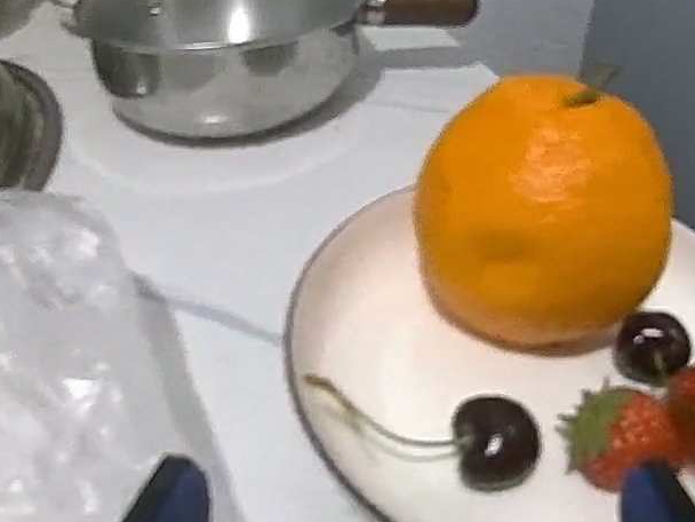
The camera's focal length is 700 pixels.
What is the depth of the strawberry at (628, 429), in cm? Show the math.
Actual span ~ 3.4 cm
Edges: (568, 454), (667, 414)
Apparent span = sqrt((667 - 568)**2 + (454 - 414)**2) = 107 px
Distance = focal length * actual span / apparent span = 700 * 3.4 / 107 = 22.2 cm
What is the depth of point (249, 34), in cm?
38.8
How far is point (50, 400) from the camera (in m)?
0.16
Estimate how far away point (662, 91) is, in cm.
51.0
